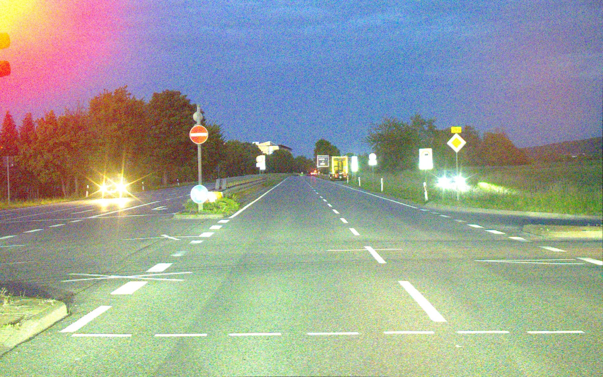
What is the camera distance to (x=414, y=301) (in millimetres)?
12695

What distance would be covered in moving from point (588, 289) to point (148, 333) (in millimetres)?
6470

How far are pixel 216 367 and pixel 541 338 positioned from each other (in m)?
3.31

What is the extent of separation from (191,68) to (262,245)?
1379cm

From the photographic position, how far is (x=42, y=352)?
9039 millimetres

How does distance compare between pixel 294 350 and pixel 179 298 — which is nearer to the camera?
pixel 294 350

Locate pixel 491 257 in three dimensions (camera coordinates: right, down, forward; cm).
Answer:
(343, 129, 1918)

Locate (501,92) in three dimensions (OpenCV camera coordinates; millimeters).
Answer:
(8535, -3870, 45421)

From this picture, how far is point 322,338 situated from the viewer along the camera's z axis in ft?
32.3

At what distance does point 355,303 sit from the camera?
12.4m

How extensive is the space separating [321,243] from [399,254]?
302 cm

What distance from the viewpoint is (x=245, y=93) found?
3513 cm

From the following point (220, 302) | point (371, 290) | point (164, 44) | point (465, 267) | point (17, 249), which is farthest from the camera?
point (164, 44)

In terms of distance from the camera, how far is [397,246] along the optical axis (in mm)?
21753

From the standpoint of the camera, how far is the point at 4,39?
34.8ft

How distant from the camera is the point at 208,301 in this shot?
12706mm

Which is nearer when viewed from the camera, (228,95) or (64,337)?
(64,337)

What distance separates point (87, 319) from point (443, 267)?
760 cm

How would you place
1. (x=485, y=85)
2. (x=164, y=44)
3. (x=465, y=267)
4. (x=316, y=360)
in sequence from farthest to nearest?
(x=485, y=85), (x=164, y=44), (x=465, y=267), (x=316, y=360)

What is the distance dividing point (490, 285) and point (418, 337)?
487 cm

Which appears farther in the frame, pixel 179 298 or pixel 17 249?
pixel 17 249

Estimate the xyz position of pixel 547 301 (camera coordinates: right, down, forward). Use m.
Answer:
(2.93, 1.37, 12.71)

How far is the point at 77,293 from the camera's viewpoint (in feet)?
43.9
